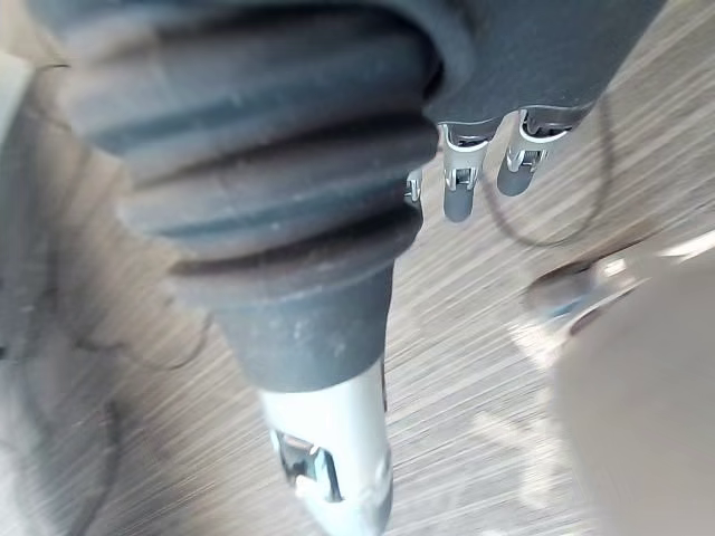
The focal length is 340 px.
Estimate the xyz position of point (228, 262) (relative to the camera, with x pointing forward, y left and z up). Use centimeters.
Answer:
(5.0, 1.8, 0.3)

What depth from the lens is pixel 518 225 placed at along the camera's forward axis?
52.7 centimetres

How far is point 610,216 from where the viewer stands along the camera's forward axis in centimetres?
48.1

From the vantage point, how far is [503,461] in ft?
1.94

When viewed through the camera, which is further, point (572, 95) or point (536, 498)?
point (536, 498)

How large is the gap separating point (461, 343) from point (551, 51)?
568 mm

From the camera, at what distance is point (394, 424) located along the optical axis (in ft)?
2.16

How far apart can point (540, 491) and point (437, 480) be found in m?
0.17

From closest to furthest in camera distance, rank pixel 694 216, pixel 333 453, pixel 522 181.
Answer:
pixel 333 453 < pixel 522 181 < pixel 694 216

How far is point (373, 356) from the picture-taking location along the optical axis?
0.06 meters

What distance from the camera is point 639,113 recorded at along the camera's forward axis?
1.473 ft

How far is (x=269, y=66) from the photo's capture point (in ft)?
0.13

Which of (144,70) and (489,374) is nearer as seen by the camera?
(144,70)

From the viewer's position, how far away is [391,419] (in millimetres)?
660

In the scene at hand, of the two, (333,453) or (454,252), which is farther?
(454,252)

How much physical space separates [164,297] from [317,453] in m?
1.00

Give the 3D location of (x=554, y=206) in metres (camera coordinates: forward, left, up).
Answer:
(0.505, -0.307, 0.114)

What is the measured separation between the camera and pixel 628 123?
45.6 cm

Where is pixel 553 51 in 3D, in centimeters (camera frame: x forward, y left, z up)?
(6.3, -3.8, 4.3)

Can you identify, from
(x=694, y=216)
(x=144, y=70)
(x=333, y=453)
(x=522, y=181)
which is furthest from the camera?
(x=694, y=216)

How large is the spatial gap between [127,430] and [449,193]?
1.27 metres

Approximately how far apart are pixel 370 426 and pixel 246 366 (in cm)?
2.7

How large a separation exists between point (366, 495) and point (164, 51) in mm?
82
